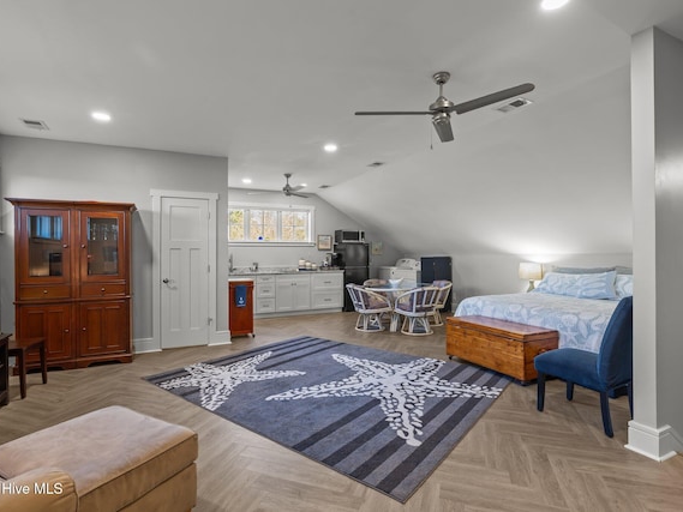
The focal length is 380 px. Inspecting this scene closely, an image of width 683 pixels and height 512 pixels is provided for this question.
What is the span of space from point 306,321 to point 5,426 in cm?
470

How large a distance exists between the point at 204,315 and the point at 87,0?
3.94 metres

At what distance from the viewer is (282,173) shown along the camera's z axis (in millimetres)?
6532

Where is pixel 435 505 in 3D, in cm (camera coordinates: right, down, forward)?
(47, 125, 191)

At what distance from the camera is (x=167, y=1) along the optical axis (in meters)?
2.12

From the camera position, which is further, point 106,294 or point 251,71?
point 106,294

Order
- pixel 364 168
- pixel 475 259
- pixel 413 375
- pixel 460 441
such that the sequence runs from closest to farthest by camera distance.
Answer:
pixel 460 441 → pixel 413 375 → pixel 364 168 → pixel 475 259

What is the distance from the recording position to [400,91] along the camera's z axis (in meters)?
3.32

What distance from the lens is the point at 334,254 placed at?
8702 millimetres

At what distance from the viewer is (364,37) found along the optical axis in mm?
2514

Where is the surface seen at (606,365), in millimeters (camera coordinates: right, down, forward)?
(1774, 731, 2573)

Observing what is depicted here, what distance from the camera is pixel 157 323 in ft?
16.5

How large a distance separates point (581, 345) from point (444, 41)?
3.01 m

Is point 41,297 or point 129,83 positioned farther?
point 41,297

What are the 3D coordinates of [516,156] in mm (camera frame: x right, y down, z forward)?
(2155, -1226, 4720)

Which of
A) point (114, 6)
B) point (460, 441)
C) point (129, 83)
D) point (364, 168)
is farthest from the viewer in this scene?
point (364, 168)

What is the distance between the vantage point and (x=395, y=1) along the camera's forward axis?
7.10 feet

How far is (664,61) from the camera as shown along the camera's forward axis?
2447 millimetres

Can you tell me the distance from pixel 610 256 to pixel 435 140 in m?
3.27

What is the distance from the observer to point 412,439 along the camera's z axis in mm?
2582

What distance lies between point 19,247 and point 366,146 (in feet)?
13.5

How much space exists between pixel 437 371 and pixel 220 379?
2262 mm
